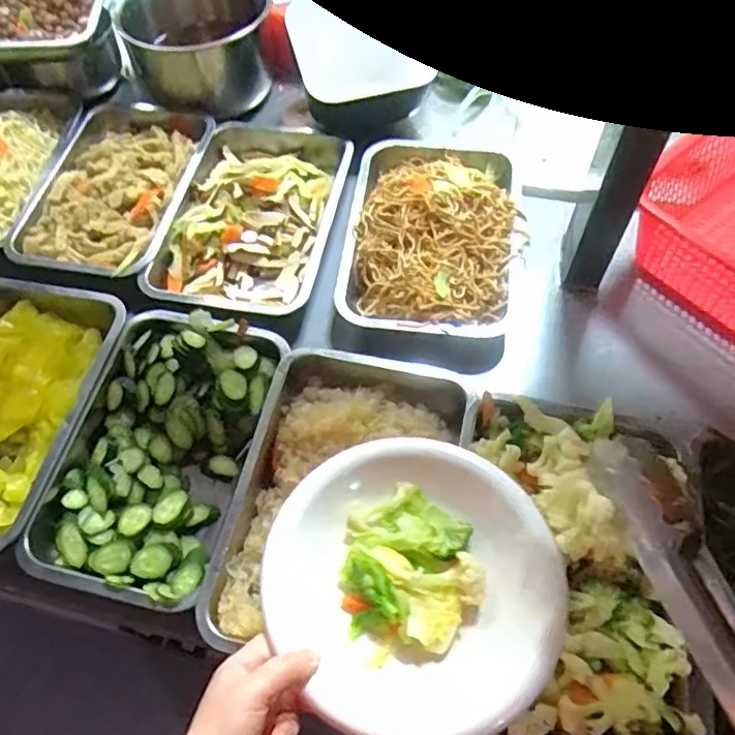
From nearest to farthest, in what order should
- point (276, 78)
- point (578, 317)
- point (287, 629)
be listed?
1. point (287, 629)
2. point (578, 317)
3. point (276, 78)

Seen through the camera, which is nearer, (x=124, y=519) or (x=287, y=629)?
(x=287, y=629)

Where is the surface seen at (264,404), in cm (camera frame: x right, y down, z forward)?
(-10.5, 3.8, 60.9)

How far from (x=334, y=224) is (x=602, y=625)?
503 millimetres

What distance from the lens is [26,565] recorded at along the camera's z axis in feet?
1.678

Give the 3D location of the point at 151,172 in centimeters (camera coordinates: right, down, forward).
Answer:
(-27.9, -25.2, 77.4)

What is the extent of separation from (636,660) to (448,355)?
13.49 inches

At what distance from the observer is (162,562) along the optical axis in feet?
1.766

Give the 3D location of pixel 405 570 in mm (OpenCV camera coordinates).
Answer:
(28, 150, 447)

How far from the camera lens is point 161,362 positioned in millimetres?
643

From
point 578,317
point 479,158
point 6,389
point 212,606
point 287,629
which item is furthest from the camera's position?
point 479,158

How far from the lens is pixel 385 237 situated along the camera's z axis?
0.692 m

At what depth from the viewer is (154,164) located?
2.577 ft

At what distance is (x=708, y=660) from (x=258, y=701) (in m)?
0.256

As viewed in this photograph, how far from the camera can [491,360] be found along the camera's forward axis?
69.4 centimetres

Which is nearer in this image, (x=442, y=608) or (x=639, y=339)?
(x=442, y=608)

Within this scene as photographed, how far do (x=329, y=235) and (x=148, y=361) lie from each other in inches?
10.10

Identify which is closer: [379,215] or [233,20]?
[379,215]

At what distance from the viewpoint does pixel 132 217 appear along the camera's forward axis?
0.738m

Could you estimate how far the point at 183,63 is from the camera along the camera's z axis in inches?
31.96

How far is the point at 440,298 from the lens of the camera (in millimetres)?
649

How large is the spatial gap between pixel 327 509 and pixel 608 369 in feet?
1.194

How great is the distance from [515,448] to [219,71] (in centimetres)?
64.2
